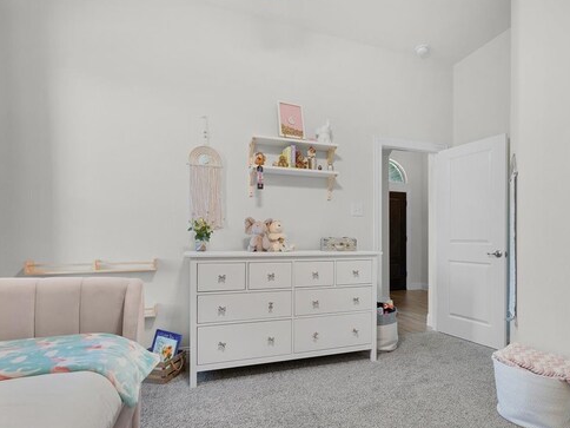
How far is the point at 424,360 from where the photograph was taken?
2.78 metres

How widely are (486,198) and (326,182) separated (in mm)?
1434

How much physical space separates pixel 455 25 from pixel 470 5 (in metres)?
0.27

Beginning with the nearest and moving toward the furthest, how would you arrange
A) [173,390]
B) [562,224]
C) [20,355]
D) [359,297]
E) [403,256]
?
[20,355]
[562,224]
[173,390]
[359,297]
[403,256]

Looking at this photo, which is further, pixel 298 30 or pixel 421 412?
pixel 298 30

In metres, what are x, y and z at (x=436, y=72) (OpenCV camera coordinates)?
(1.60, -1.49, 3.78)

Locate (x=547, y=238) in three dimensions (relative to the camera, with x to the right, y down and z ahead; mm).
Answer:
(1525, 143, 1999)

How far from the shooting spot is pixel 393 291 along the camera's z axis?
6.36 m

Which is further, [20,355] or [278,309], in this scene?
[278,309]

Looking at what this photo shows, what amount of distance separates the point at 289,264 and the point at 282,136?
1094 mm

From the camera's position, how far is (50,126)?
2.76 metres

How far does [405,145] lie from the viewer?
3.61 meters

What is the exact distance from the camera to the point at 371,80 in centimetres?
354

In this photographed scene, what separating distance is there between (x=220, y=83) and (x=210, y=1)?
0.64 meters

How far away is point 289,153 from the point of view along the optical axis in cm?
309

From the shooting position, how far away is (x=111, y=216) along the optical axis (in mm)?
2819

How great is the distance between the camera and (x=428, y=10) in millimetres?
3010

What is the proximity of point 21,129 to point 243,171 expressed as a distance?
4.99ft

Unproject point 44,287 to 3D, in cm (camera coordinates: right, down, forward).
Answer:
(-108, 33, 175)

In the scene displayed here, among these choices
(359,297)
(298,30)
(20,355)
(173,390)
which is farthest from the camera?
(298,30)

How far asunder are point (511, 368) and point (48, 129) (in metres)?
3.30

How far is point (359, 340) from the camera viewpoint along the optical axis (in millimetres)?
2797

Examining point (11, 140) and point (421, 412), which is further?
point (11, 140)
